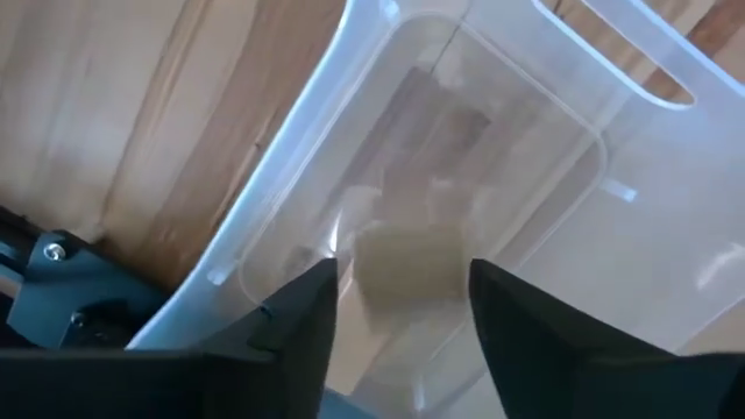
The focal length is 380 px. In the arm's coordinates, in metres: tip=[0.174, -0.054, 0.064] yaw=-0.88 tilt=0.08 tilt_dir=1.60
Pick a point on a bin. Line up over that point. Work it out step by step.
Bin: pixel (291, 199)
Where the gripper would land: (406, 202)
Error right in the picture ≈ -0.058 m
Error up in the picture ≈ 0.001 m
Picture right, in the arm's axes = (cos(yaw), sin(yaw)) = (cos(-0.88), sin(-0.88)) = (0.637, -0.771)
Picture up, in the arm's axes = (-sin(yaw), cos(yaw)) = (0.771, 0.637)
Move = error right · picture right + error up · picture up = -0.058 · (0.637, -0.771) + 0.001 · (0.771, 0.637) = (-0.036, 0.045) m
Goal = tip + move = (0.174, -0.054) + (-0.036, 0.045) = (0.138, -0.009) m
Length of the move = √((-0.036)² + 0.045²) = 0.058 m
Lined up before moving (within 0.02 m)? 0.058 ≥ 0.02, so no
